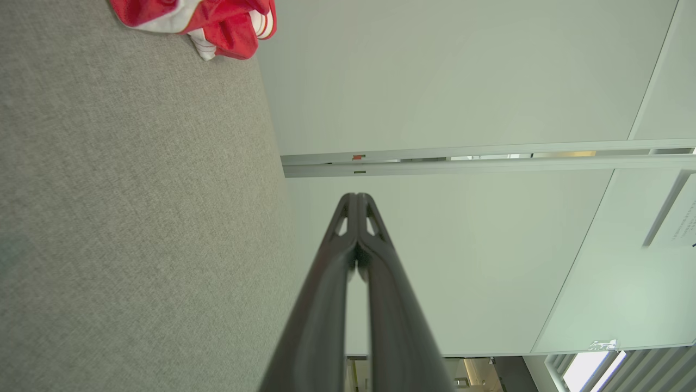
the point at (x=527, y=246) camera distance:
89.9cm
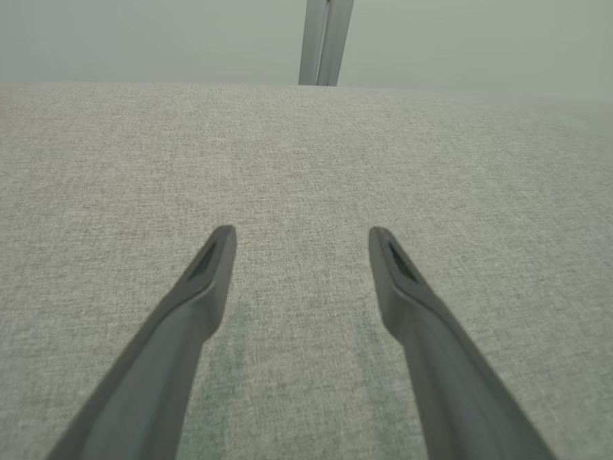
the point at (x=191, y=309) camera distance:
7.6cm
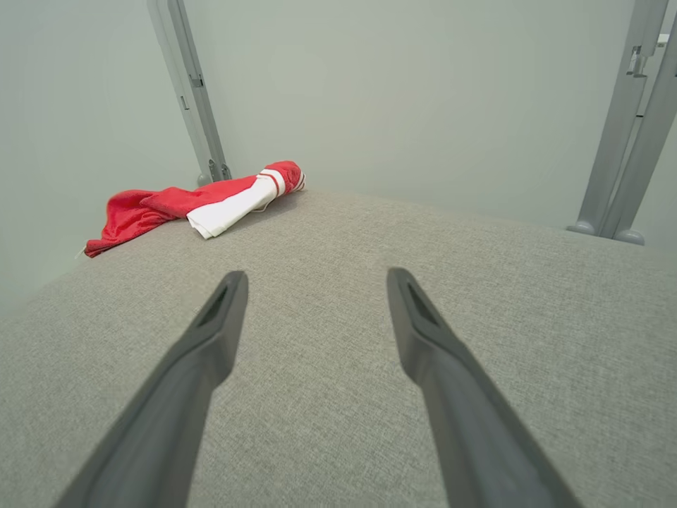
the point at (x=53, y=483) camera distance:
19.6cm
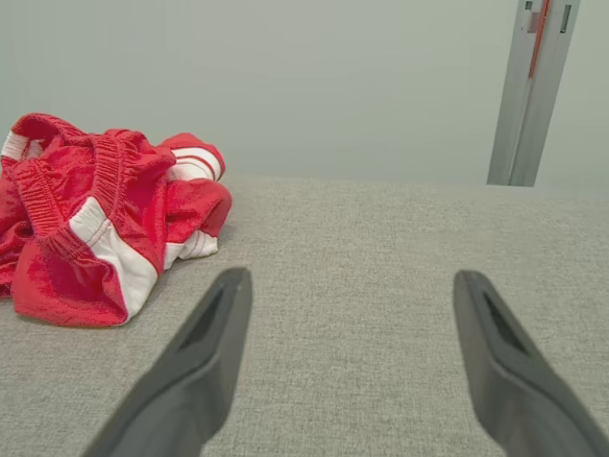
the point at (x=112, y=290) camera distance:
29.0cm
